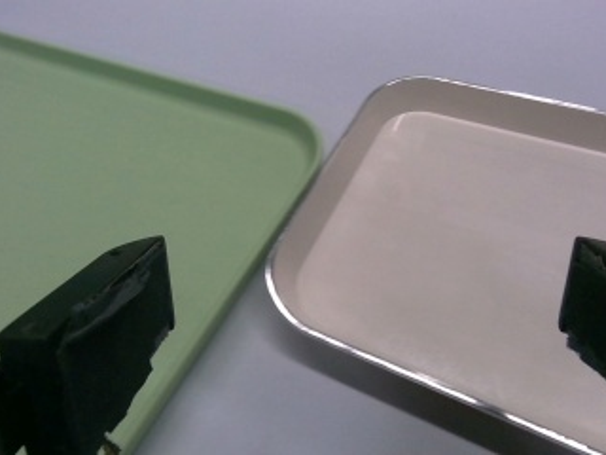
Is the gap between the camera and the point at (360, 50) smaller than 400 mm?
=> yes
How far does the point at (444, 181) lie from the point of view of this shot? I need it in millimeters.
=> 194 mm, roughly.
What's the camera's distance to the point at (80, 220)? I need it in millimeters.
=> The depth is 205 mm.
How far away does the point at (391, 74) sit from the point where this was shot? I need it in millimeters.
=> It's about 247 mm away.
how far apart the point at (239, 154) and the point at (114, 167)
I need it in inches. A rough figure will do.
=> It's about 3 in.
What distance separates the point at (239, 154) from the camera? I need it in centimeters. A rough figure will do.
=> About 22 cm from the camera.
